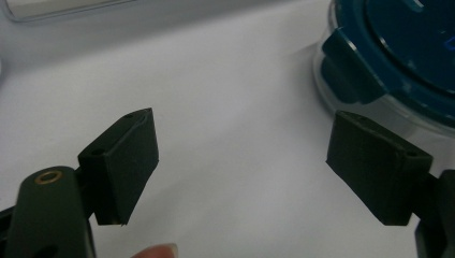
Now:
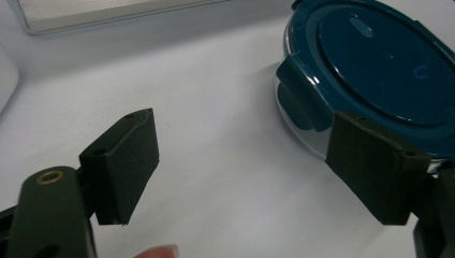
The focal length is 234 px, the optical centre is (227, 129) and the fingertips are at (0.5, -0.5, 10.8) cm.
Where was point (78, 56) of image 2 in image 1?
[69, 44]
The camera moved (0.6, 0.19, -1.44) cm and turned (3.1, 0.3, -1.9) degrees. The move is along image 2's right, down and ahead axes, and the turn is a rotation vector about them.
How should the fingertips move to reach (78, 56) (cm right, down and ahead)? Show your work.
Match in image 1: (69, 44)
Lens distortion: small
With the camera's turn undone = (69, 44) rotated by (-3.1, -0.3, 1.9) degrees = (73, 53)
Parallax in x = 73 − 78 = -5 px, too small to triangulate
Depth ≈ 18.6 cm
Right of the camera ≈ -12.0 cm
Down from the camera ≈ -5.8 cm
Offset = (right, down, depth) − fingertips = (-12.0, -5.8, 18.6) − (0.5, -0.5, 10.8) = (-12.5, -5.3, 7.8) cm
Between the fingers? no
